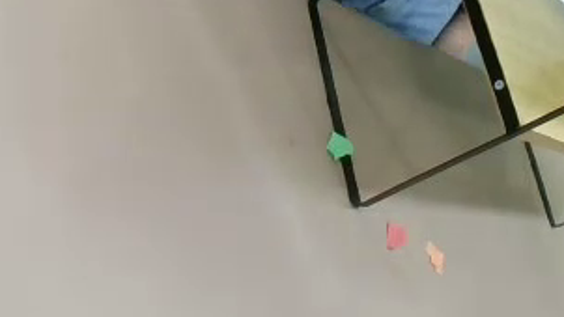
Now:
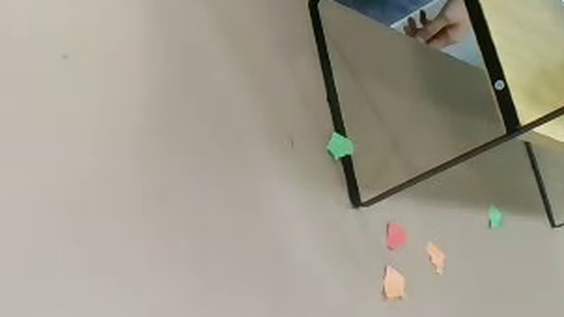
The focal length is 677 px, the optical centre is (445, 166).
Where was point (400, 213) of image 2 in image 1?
[400, 213]
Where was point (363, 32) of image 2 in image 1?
[364, 33]
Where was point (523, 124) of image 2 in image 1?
[523, 124]
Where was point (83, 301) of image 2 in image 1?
[82, 302]
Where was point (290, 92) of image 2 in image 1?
[289, 93]
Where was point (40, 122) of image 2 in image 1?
[38, 123]
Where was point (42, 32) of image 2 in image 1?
[40, 33]
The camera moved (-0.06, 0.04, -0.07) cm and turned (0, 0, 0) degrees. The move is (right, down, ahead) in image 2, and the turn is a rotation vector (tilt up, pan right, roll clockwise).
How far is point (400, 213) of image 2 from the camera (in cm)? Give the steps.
In image 1: (400, 213)
Lens distortion: small
With the camera's turn undone = (400, 213) rotated by (0, 0, 0) degrees = (400, 213)
Parallax in x = 400 − 400 = 0 px, too small to triangulate
Depth by eye ≈ 61.8 cm
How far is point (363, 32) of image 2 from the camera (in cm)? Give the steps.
In image 1: (364, 33)
Lens distortion: small
With the camera's turn undone = (364, 33) rotated by (0, 0, 0) degrees = (364, 33)
Parallax in x = 364 − 363 = 1 px, too small to triangulate
Depth by eye ≈ 68.5 cm
